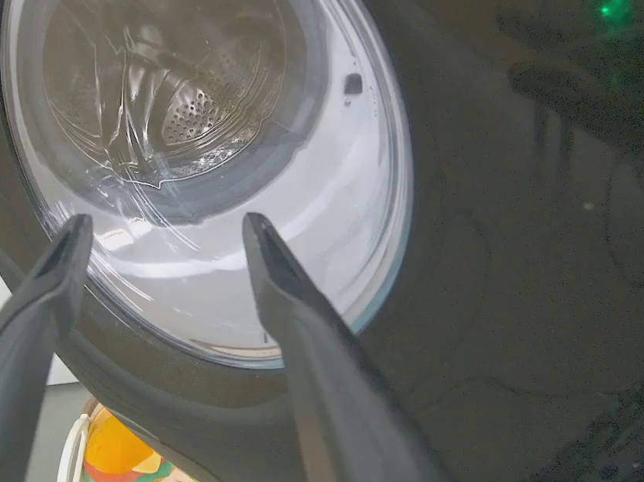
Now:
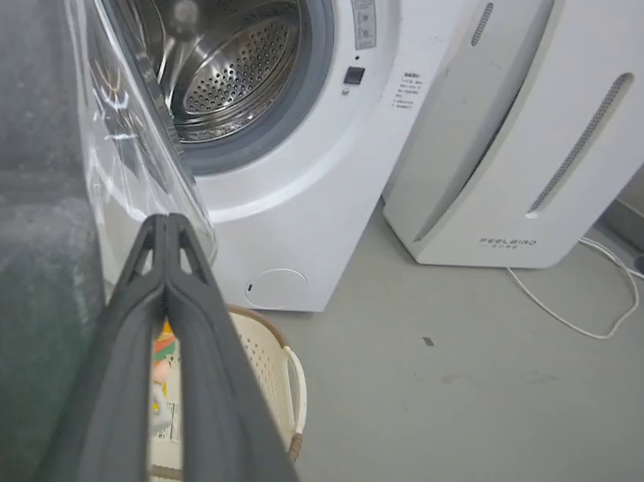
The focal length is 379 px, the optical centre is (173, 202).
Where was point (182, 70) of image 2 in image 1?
[155, 100]
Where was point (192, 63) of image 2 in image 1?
[164, 92]
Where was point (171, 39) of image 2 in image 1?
[140, 69]
